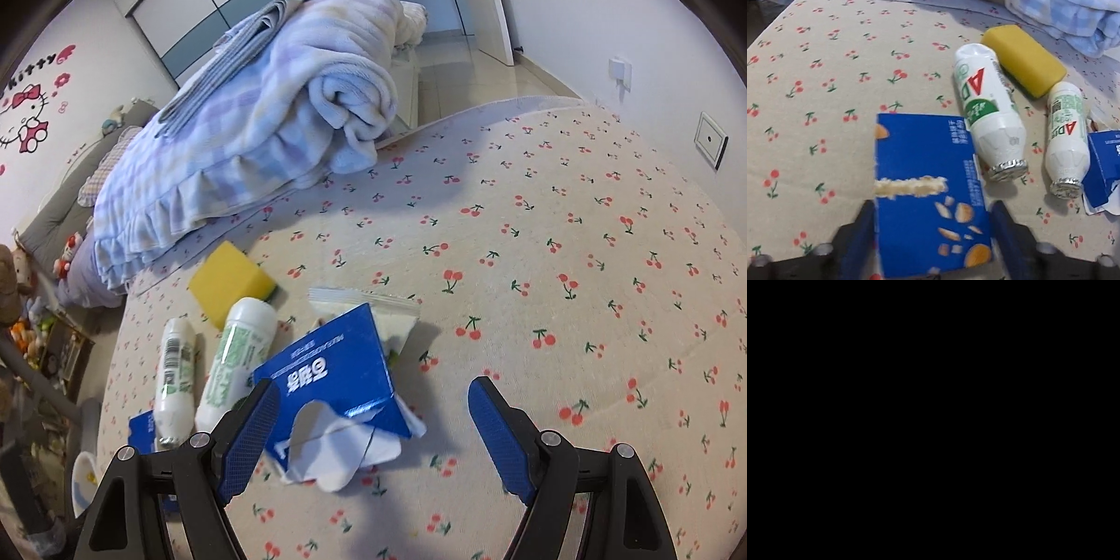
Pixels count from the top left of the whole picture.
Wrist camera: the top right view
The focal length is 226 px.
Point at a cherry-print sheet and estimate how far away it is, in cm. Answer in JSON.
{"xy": [797, 138], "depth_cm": 13.3}
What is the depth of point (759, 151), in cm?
12.1
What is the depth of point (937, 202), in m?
0.11
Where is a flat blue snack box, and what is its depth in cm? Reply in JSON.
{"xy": [928, 189], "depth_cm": 11.5}
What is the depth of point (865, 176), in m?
0.13
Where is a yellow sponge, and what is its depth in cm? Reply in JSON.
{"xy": [1023, 61], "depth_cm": 19.0}
